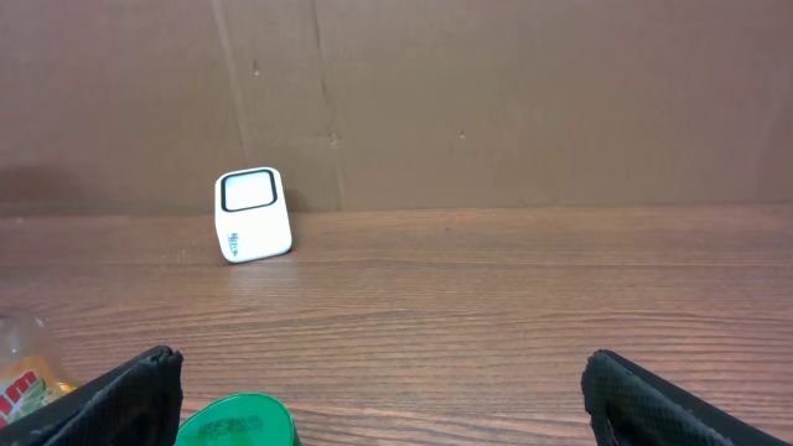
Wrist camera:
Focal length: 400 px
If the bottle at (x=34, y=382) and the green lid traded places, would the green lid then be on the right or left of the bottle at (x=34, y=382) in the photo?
Left
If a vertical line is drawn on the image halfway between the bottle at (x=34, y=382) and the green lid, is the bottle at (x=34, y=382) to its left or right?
Left
